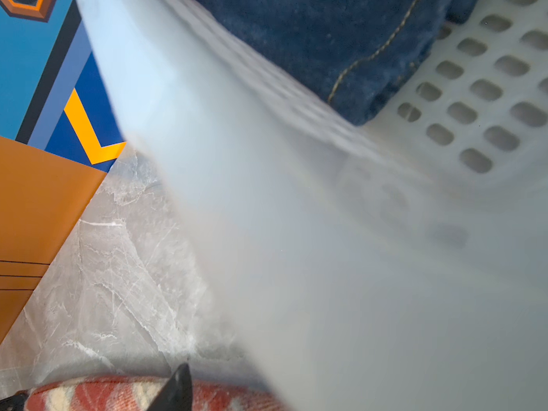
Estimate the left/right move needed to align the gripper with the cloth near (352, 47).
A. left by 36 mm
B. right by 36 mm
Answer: B
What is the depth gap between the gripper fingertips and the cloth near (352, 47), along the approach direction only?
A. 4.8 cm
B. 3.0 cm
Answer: A
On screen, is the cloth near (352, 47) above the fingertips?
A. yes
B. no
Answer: A
